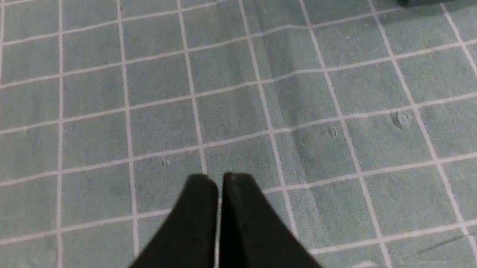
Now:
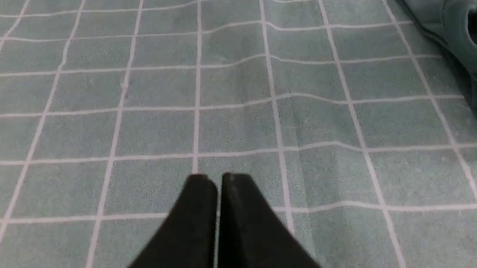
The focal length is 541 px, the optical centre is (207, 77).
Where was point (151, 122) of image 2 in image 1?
[146, 28]
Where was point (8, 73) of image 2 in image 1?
[18, 0]
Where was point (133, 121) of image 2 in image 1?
[132, 30]
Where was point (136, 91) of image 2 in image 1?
[128, 2]
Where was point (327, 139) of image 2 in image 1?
[281, 23]
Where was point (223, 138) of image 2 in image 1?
[204, 33]
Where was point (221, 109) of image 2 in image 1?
[198, 8]
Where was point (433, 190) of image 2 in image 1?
[359, 51]
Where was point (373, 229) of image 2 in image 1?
[318, 87]
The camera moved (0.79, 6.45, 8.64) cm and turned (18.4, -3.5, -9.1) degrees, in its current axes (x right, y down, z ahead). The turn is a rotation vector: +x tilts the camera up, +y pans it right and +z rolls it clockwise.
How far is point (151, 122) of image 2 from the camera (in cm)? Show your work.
Same point in image 1: (146, 28)
Lens distortion: small
With the camera's turn undone = (146, 28) rotated by (-18.4, 3.5, 9.1) degrees = (173, 197)
Disparity in y = 197 - 122 = 75 px
Pixels from centre = 197 - 77 = 120 px
Depth = (focal length · move down - pixels from centre · move ahead) / disparity = (541 · 6.45 - 120 · 8.64) / 75 = (3489.45 - 1036.8) / 75 = 2452.65 / 75 = 32.7 cm
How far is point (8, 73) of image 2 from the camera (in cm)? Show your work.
Same point in image 1: (18, 0)
Lens distortion: small
With the camera's turn undone = (18, 0) rotated by (-18.4, 3.5, 9.1) degrees = (55, 148)
Disparity in y = 148 - 73 = 75 px
Pixels from centre = 148 - 77 = 71 px
Depth = (focal length · move down - pixels from centre · move ahead) / disparity = (541 · 6.45 - 71 · 8.64) / 75 = (3489.45 - 613.44) / 75 = 2876.01 / 75 = 38.3 cm
